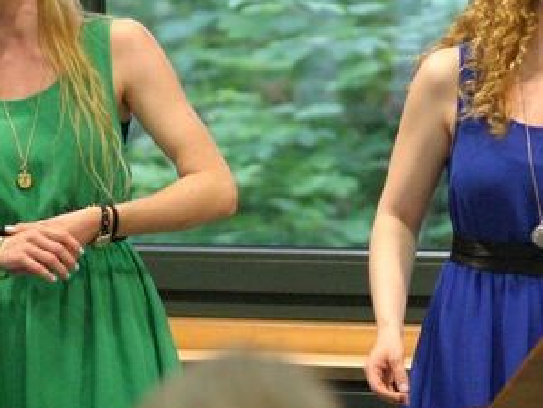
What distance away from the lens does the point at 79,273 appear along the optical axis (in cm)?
629

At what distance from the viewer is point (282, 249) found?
8728mm

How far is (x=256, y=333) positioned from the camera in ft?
28.3

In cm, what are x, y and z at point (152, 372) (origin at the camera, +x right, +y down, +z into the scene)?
(-18, 26, 635)

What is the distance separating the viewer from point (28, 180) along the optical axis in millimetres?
6231

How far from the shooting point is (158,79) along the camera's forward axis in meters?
6.36

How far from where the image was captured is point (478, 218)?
611 centimetres

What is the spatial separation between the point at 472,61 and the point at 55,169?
64 cm

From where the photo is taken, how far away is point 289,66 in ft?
28.9

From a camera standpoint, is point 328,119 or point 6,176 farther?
point 328,119

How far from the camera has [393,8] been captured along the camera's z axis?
28.4ft

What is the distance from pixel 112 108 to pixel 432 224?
2.38 m

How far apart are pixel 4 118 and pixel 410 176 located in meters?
0.62

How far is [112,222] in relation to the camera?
6195 millimetres

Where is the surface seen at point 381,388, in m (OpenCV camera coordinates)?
(0.16, 0.27, 6.12)

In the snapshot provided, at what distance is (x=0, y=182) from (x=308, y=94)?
8.58ft

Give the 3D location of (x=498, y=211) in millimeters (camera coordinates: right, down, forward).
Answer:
(331, 11, 6075)

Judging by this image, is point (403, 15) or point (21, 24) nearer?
point (21, 24)

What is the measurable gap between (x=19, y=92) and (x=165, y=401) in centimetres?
369

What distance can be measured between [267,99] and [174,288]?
1.47ft

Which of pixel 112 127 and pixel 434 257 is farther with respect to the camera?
pixel 434 257
